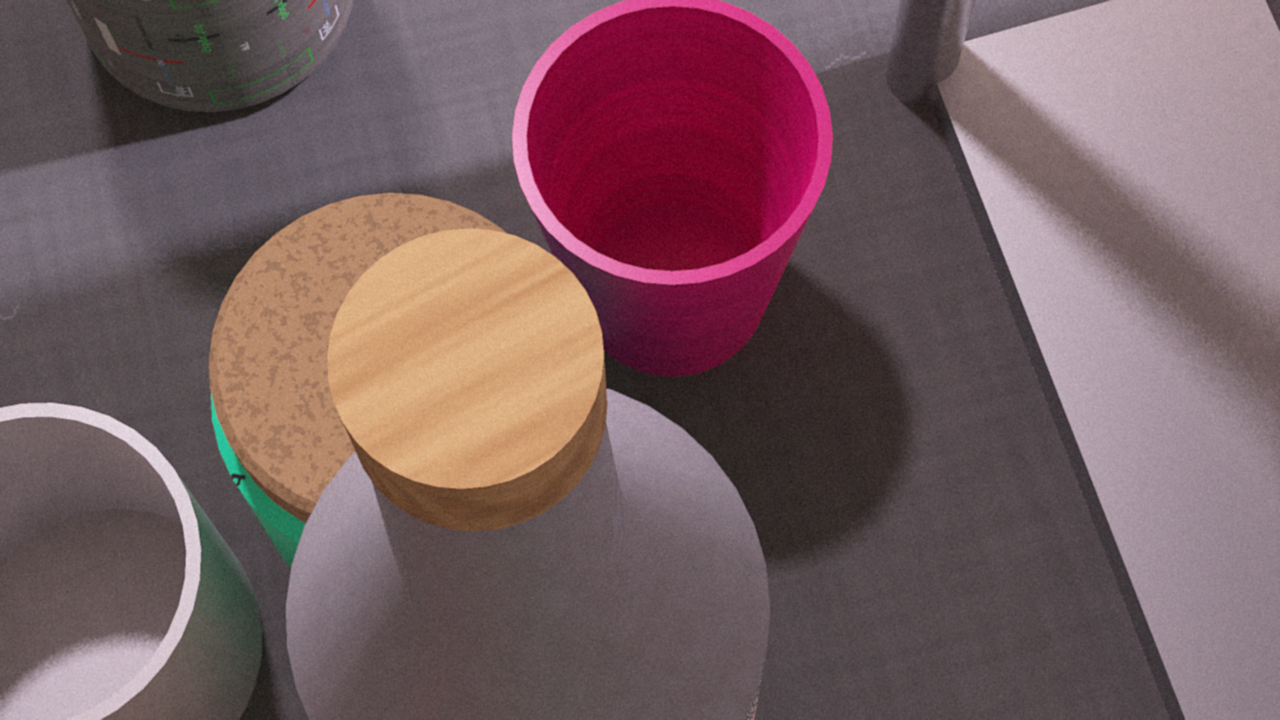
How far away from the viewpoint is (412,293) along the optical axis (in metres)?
0.245

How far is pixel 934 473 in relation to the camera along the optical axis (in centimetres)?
55.1

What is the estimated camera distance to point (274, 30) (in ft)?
1.818

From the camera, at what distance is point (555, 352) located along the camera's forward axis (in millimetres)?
243

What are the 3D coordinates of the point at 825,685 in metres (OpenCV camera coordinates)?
(0.044, 0.078, 0.534)

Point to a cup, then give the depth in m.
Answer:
(673, 172), 0.559 m

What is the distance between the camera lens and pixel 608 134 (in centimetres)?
53.4

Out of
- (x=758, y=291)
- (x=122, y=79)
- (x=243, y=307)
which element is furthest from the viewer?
(x=122, y=79)

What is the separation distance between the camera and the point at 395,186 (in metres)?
0.579

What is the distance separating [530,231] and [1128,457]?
0.526 feet

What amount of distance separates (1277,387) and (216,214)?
0.886ft

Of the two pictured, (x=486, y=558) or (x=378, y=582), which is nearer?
(x=486, y=558)

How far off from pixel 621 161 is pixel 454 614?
268 mm

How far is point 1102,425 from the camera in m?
0.542

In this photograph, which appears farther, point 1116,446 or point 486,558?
point 1116,446

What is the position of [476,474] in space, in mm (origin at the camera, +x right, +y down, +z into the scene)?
(-17, 12, 238)

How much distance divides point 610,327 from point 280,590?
10.4 cm

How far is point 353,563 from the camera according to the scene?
1.040 feet
